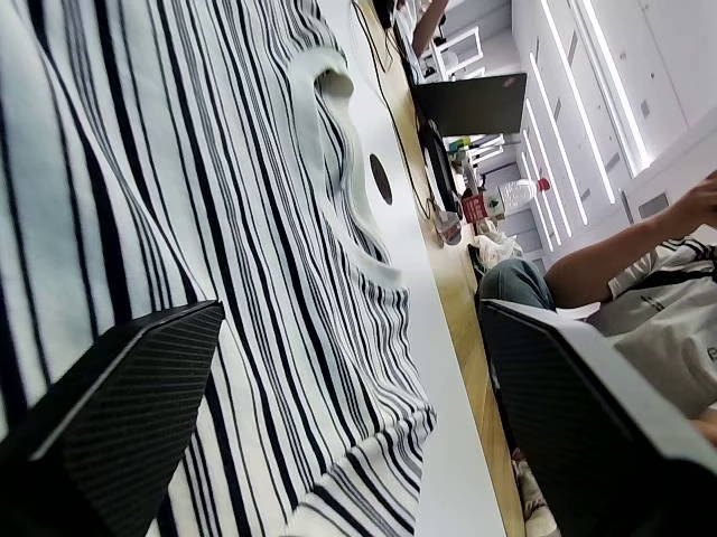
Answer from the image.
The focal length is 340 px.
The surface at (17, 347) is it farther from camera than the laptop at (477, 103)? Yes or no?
No
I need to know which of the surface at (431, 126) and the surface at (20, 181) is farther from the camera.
surface at (431, 126)
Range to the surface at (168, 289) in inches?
4.0
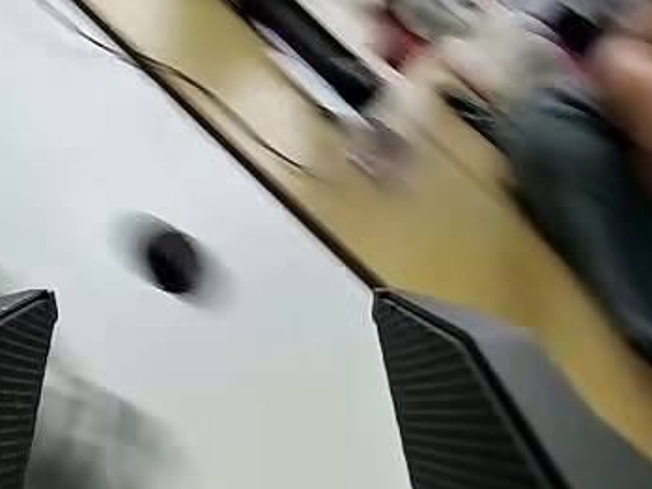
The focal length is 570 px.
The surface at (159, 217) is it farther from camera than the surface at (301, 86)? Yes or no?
No
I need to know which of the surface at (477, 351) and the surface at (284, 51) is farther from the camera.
surface at (284, 51)
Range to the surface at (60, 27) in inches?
14.2
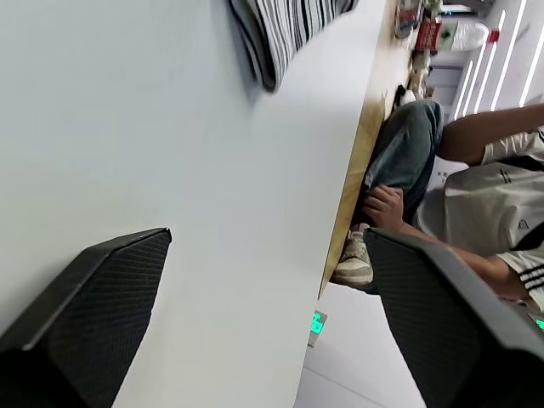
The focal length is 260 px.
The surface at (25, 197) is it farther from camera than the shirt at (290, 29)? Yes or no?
No
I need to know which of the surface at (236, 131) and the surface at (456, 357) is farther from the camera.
surface at (236, 131)
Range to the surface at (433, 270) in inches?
2.5
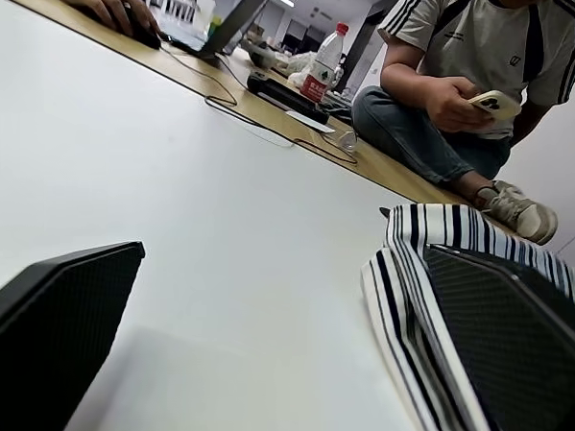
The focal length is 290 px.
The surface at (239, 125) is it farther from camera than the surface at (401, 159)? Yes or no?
No
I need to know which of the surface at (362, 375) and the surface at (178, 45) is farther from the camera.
surface at (178, 45)
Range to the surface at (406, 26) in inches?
35.3
